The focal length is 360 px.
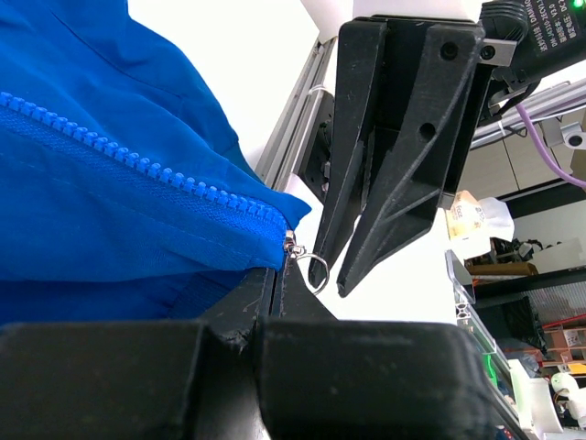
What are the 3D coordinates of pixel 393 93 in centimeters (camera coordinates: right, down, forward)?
(5.0, -6.4, 17.7)

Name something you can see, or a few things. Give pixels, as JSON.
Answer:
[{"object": "slider", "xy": [293, 246]}]

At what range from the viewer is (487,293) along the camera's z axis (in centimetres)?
410.8

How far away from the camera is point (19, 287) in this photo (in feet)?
0.546

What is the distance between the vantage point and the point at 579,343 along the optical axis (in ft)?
13.320

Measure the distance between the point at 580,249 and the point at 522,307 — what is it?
903 millimetres

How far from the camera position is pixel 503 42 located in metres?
0.161

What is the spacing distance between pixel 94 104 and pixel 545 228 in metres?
4.809

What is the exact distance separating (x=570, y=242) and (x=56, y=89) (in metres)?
4.923

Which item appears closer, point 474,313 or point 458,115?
point 458,115

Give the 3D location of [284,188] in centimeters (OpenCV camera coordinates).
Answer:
(-0.9, -3.6, 37.1)

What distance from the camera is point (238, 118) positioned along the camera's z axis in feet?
1.163

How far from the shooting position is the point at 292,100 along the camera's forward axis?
0.455 m

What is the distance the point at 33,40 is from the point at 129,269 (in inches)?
6.72

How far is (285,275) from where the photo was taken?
0.117 m

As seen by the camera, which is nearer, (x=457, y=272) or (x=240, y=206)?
(x=240, y=206)

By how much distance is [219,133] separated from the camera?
29.0 cm

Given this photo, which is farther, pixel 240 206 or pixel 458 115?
pixel 458 115
